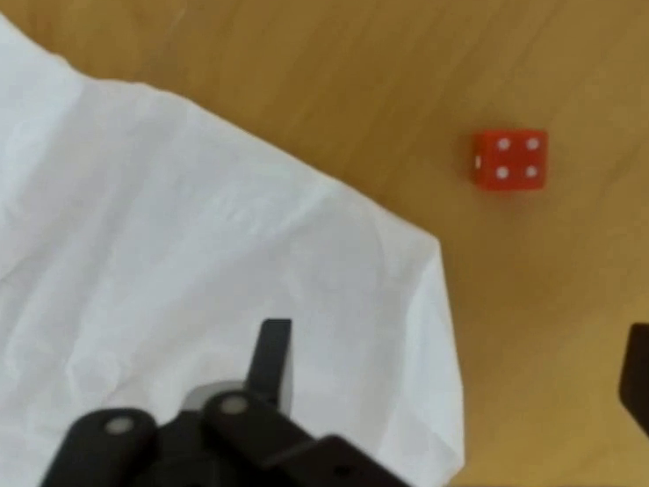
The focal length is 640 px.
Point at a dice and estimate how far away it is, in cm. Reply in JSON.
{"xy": [509, 161], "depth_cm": 16.5}
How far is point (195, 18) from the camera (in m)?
0.164
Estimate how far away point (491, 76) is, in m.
0.170
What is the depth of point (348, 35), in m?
0.166
